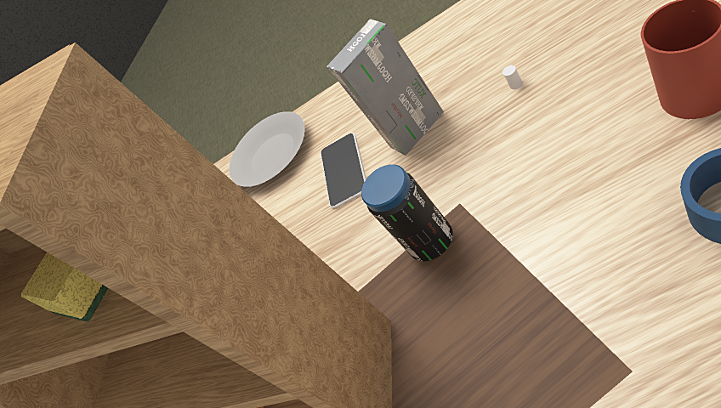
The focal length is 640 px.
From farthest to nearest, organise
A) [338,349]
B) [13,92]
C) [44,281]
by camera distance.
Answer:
1. [338,349]
2. [44,281]
3. [13,92]

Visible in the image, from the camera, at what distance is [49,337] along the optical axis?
0.588 m

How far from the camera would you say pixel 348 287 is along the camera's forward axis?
2.490 ft

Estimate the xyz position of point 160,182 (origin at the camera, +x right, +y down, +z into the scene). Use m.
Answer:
(-0.165, -0.018, 0.526)

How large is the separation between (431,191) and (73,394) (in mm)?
533

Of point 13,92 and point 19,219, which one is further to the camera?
point 13,92

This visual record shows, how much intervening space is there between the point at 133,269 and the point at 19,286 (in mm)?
281

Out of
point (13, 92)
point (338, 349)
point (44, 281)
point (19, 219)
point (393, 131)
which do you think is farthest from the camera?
point (393, 131)

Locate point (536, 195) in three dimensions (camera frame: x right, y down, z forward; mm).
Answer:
(229, -12, 828)

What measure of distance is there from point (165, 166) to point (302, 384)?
0.808 ft

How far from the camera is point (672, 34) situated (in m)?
0.769

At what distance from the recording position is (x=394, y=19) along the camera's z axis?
2.363 meters

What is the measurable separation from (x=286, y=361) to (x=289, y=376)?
14 mm

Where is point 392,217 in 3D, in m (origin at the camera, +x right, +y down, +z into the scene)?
(0.039, 0.016, 0.776)

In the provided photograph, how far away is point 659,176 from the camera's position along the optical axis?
0.751 metres

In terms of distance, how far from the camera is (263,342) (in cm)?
58.3

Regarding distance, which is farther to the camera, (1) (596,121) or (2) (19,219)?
(1) (596,121)

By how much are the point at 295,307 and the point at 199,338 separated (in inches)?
5.28

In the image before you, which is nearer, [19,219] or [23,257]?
[19,219]

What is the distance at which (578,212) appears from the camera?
781 mm

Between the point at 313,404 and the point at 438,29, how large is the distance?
0.737 metres

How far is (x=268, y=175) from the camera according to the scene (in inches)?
45.10

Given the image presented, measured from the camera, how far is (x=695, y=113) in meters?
0.761
